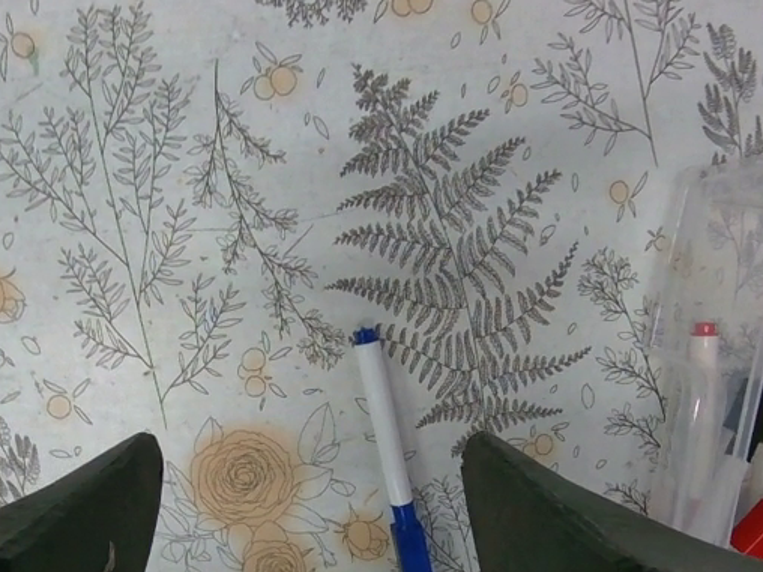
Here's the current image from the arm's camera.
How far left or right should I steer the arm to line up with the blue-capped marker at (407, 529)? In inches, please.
Right by 1.5 in
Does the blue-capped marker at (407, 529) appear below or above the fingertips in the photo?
Below
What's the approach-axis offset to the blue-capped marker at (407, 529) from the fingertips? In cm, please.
3.5 cm
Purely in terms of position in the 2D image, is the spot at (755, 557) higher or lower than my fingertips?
Lower
